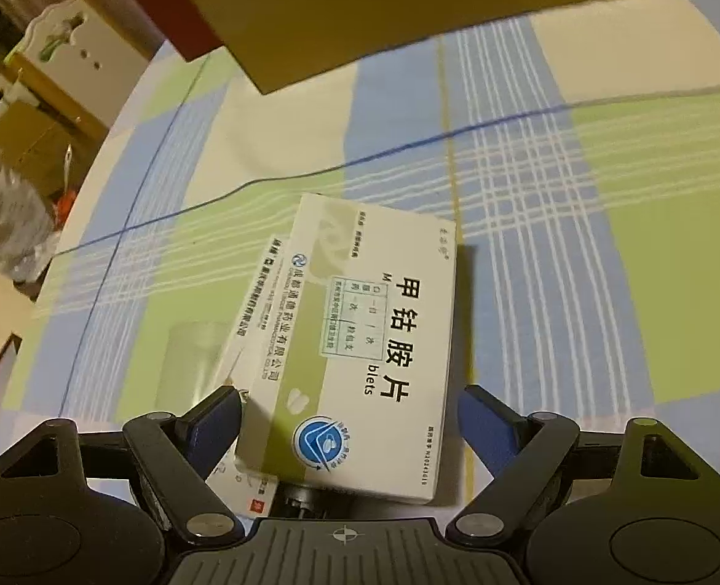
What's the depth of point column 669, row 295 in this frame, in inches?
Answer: 6.5
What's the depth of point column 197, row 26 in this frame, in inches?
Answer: 18.2
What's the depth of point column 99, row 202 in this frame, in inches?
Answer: 16.5
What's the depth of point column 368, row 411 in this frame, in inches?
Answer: 5.9
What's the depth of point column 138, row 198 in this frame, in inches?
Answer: 15.1
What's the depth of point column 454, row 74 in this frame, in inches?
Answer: 11.4
